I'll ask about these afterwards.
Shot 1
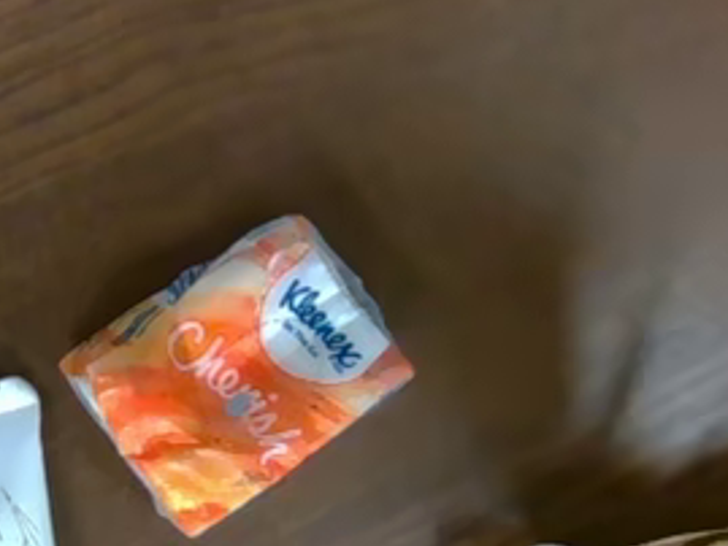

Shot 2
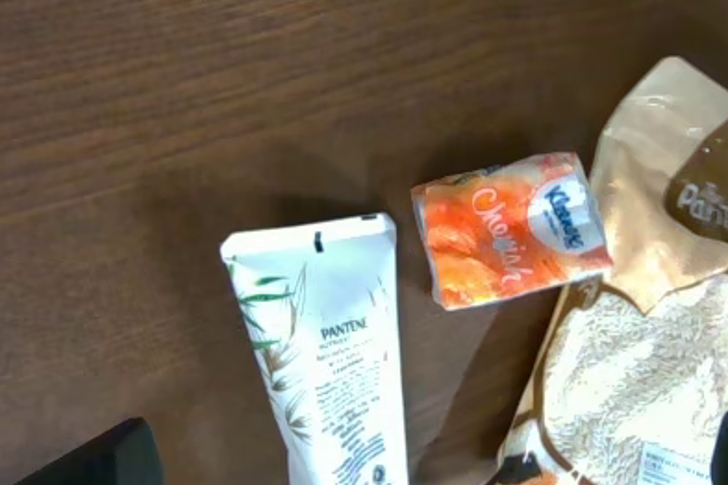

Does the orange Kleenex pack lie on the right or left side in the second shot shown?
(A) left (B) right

(B)

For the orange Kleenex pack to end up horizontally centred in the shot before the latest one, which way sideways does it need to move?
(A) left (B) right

(B)

